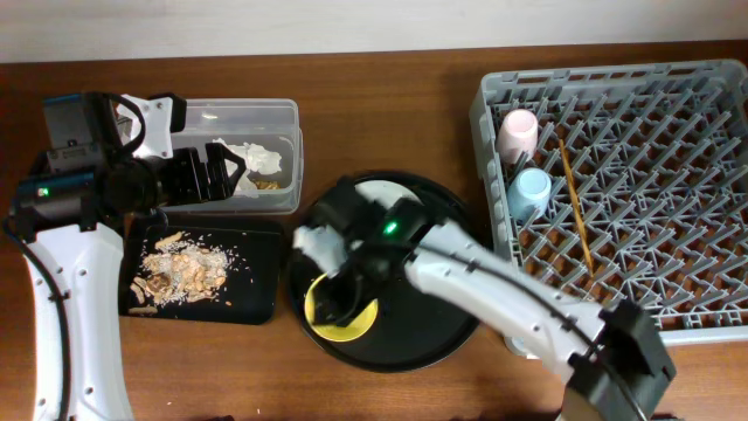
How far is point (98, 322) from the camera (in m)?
0.42
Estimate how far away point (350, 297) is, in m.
0.67
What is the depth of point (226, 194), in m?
0.62
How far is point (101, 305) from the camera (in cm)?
43.1
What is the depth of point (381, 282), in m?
0.64
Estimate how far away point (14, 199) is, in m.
0.46
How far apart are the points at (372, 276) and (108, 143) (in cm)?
32.1
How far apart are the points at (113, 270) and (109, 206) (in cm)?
5.7
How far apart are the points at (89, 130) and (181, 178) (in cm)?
12.7
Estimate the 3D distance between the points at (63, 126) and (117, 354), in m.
0.22
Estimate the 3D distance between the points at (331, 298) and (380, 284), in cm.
6.3
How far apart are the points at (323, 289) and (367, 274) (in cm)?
6.2
